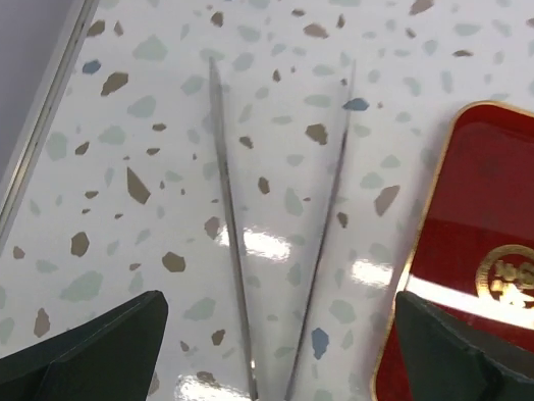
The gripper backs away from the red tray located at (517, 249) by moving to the left.
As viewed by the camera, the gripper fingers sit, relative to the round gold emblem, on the left.
